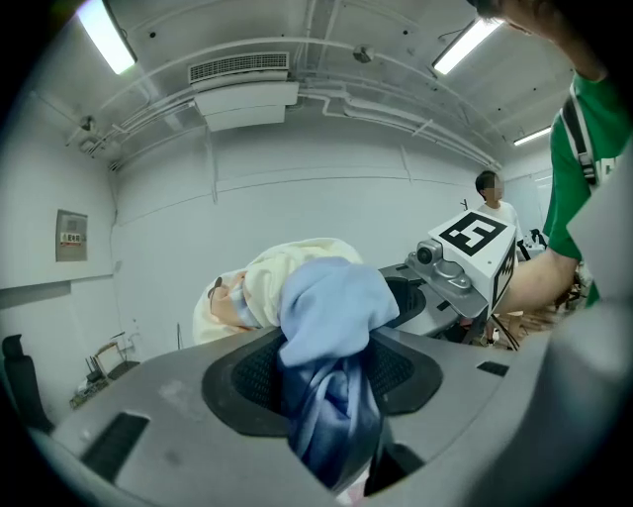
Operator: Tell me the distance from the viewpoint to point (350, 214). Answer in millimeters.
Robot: About 1712 mm.
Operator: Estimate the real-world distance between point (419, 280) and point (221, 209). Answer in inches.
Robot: approx 70.8 in
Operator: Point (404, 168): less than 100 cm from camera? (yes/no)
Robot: no
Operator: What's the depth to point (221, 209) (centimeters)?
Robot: Depth: 141.4 cm.
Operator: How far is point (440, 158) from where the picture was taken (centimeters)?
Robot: Close to 210.9 cm.
